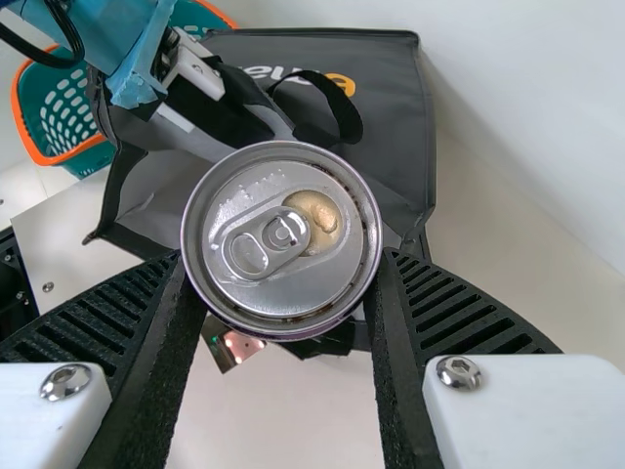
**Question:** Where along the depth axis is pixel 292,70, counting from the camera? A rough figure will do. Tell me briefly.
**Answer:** Looks like 39 cm.

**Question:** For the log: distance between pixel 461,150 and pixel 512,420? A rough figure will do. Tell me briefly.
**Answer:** Straight line: 54 cm.

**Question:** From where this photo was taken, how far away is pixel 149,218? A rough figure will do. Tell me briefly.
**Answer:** Somewhere near 30 cm.

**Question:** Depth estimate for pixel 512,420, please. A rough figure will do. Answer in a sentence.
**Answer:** That's 6 cm.

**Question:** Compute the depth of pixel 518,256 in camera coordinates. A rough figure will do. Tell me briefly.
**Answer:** Around 46 cm.

